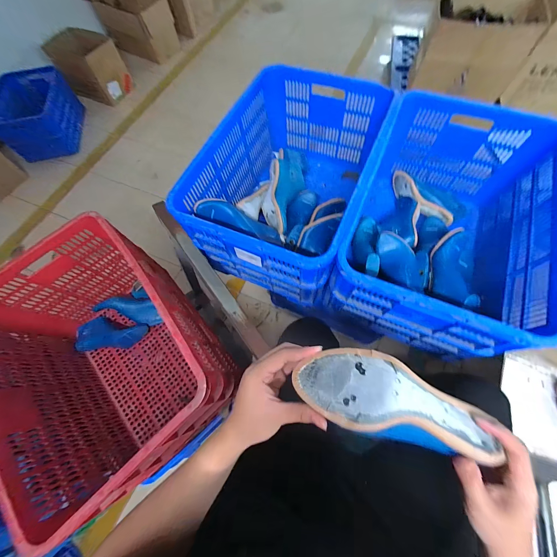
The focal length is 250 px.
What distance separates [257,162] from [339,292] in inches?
24.32

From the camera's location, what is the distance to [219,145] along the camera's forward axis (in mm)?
718

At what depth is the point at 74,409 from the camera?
750 millimetres

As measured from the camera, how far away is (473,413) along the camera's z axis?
11.75 inches

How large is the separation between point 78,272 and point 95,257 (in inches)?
2.63

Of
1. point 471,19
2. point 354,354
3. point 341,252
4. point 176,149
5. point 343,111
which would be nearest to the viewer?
point 354,354

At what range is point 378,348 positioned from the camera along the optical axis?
1.355m

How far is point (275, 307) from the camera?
4.752 ft

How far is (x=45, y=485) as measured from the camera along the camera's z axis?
557 mm

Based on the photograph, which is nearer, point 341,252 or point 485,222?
point 341,252

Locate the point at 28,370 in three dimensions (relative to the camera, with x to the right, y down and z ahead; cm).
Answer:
(-72.6, 26.6, 73.3)

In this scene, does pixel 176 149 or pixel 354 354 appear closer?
pixel 354 354

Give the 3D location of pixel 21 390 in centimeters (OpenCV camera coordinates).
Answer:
(-68.2, 29.8, 67.2)

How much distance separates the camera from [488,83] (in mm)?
1368

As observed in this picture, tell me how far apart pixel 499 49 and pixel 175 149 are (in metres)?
1.984

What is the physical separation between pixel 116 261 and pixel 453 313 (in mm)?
1012

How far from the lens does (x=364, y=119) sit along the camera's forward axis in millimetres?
826

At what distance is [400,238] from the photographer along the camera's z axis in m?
0.728

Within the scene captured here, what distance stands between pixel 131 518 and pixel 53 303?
2.549 feet

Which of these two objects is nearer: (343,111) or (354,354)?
(354,354)

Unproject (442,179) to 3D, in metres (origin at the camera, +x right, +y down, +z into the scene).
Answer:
(0.564, -0.340, 0.869)

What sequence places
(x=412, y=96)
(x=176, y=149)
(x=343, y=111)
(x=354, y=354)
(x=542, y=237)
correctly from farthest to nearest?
(x=176, y=149), (x=343, y=111), (x=412, y=96), (x=542, y=237), (x=354, y=354)

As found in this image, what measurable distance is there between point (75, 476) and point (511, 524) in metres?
0.842
